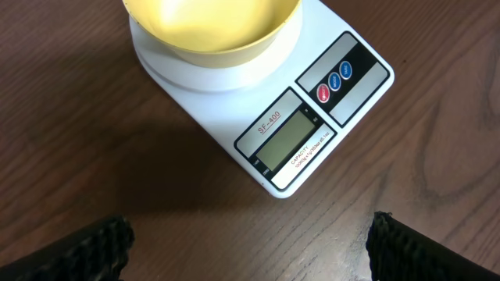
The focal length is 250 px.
The sideways and vertical offset from the gripper's axis to the white scale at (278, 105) is 2.2 centimeters right and 0.7 centimeters up.
In the pointing direction, the distance still to close between the jaws and the white scale is 12.6 centimeters.
To be level with the pale yellow bowl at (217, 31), the gripper must still advance 14.2 centimeters.
The sideways and vertical offset from the gripper's axis to the pale yellow bowl is 2.6 centimeters left and 6.2 centimeters up.
